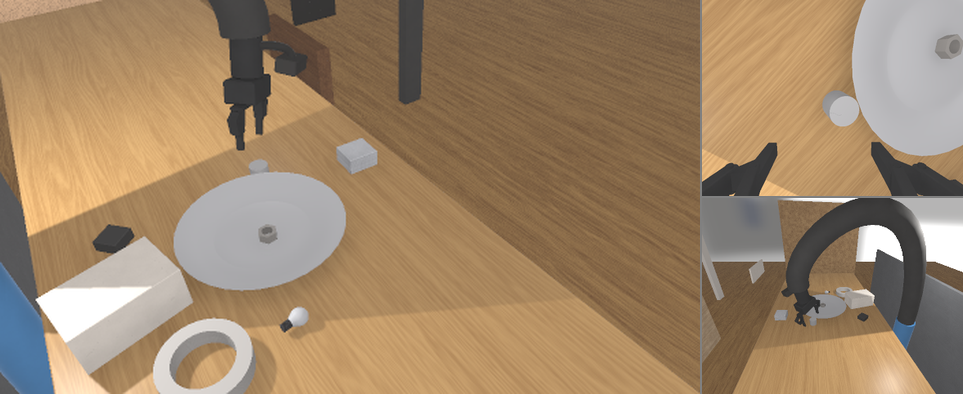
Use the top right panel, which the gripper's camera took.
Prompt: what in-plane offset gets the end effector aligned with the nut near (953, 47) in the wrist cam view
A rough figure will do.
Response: Go 0.16 metres to the right and 0.09 metres up.

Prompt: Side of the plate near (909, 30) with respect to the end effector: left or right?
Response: I'm going with right.

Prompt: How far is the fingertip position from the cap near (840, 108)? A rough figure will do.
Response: 0.04 metres from the fingertips.

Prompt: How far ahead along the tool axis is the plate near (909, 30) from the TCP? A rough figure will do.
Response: About 0.08 metres along the axis.

